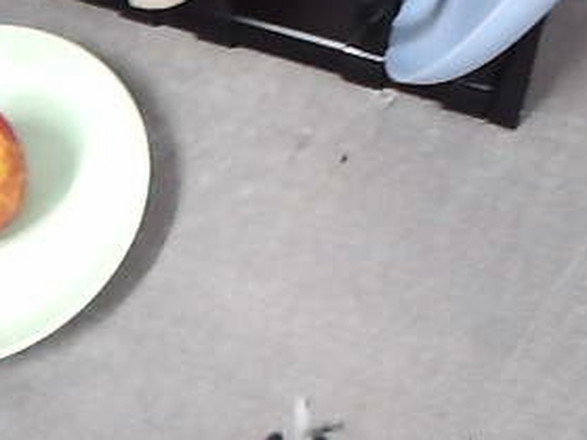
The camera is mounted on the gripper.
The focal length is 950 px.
Prompt: Camera distance of pixel x=312, y=293?
A: 779 mm
B: 474 mm
Response: B: 474 mm

Prompt: Can you estimate how far pixel x=184, y=24 is from pixel x=188, y=9?
Response: 17 mm

Prompt: Compute the depth of pixel x=352, y=30 in camera coordinates.
A: 802 mm
B: 231 mm
C: 530 mm
D: 350 mm
Response: C: 530 mm

Prompt: From where this photo was taken, how far away is pixel x=184, y=24?
A: 325 mm
B: 542 mm
Response: B: 542 mm

Prompt: the depth at pixel x=108, y=262?
A: 472 mm
B: 690 mm
Response: A: 472 mm

Prompt: How far is pixel x=312, y=293 away from pixel x=135, y=363?
A: 177 mm
B: 94 mm
Response: B: 94 mm

